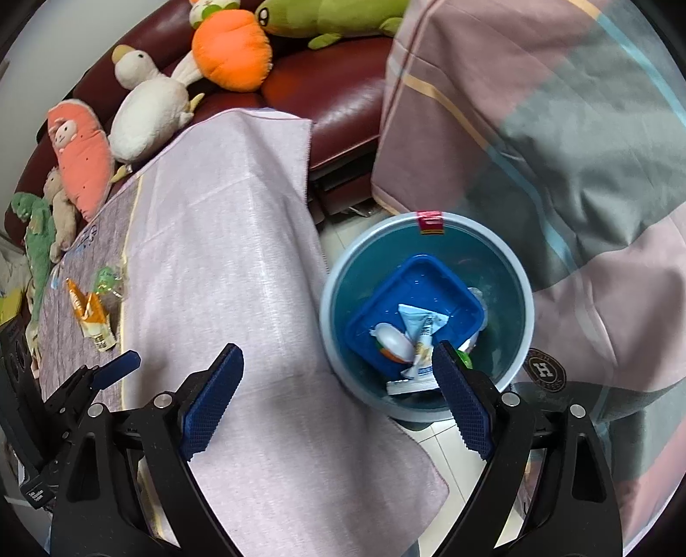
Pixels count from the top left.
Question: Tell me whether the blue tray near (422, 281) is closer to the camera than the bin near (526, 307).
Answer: No

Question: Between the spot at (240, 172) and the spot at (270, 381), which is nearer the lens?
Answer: The spot at (270, 381)

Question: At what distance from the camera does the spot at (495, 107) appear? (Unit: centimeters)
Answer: 18 cm

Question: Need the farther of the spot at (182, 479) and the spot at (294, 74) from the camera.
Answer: The spot at (294, 74)

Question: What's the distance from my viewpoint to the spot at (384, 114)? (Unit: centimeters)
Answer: 31 cm

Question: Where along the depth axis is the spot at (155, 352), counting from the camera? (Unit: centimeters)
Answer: 25 cm

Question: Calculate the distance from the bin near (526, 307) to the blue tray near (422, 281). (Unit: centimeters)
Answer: 13 cm

